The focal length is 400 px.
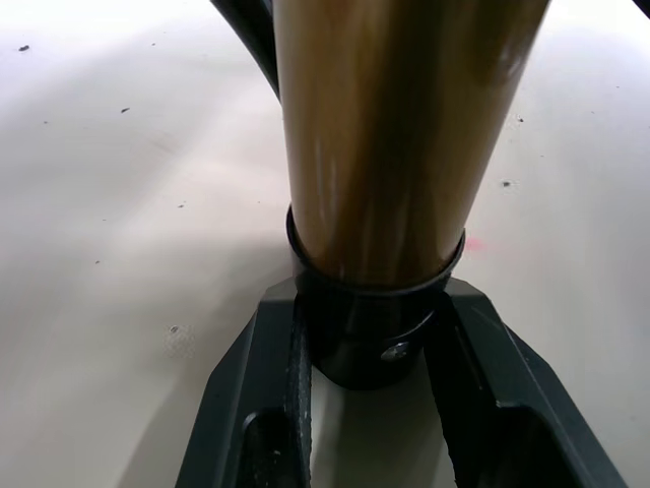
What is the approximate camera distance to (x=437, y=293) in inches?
2.79

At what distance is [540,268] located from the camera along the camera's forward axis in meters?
0.115

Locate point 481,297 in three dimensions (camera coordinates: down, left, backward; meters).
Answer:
(0.010, -0.030, -0.075)

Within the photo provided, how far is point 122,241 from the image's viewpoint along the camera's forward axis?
0.399 feet

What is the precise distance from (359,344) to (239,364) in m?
0.023

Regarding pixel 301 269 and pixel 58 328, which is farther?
pixel 58 328

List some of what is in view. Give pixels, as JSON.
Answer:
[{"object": "gold barrel", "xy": [385, 132]}]

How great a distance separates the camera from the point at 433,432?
8.5cm

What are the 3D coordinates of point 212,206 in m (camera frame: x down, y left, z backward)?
(-0.012, 0.036, -0.131)

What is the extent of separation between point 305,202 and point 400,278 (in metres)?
0.019

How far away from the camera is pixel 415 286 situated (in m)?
0.065

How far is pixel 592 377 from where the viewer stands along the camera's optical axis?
0.093m

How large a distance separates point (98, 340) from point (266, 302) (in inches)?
2.14

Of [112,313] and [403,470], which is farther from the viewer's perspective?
[112,313]

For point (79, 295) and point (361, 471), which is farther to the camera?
point (79, 295)

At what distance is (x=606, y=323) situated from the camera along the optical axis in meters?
0.102

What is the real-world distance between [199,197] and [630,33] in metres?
0.267

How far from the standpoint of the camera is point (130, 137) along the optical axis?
161 mm
